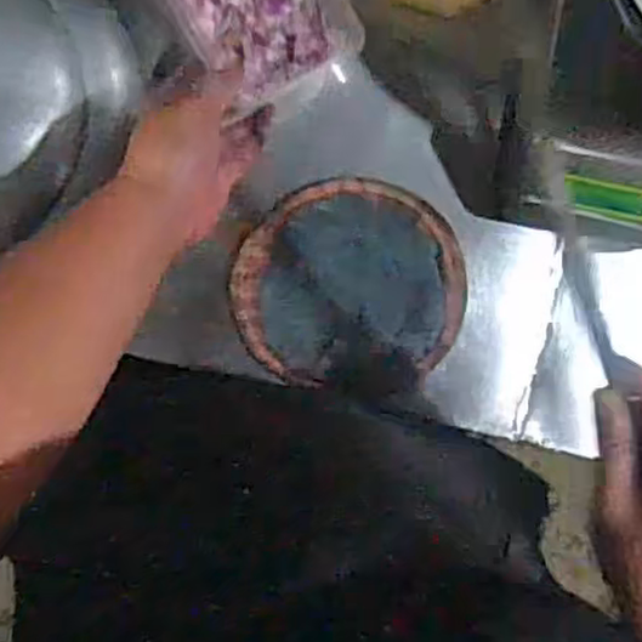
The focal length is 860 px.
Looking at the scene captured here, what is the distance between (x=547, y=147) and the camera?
66.0cm

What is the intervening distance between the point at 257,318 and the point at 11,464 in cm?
30.3

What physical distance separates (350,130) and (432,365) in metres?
0.202

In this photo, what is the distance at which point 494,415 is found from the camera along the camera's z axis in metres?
0.704

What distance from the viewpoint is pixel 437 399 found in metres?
0.697

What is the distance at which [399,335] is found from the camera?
0.689 meters

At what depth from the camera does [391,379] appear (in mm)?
690

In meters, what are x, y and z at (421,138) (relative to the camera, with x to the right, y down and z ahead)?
(0.082, -0.148, 0.684)

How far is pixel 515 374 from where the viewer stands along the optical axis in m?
0.703

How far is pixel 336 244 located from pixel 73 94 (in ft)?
0.747

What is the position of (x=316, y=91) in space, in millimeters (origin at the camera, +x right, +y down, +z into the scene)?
(-3, -184, 673)

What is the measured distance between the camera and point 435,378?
69.3cm

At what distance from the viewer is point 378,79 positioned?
26.50 inches

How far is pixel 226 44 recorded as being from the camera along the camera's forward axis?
66.3cm

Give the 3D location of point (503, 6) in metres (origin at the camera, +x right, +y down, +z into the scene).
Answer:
(0.139, -0.240, 0.636)

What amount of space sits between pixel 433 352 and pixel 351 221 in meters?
0.125

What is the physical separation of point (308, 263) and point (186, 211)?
186 millimetres

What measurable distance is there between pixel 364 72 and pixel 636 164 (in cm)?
22.1
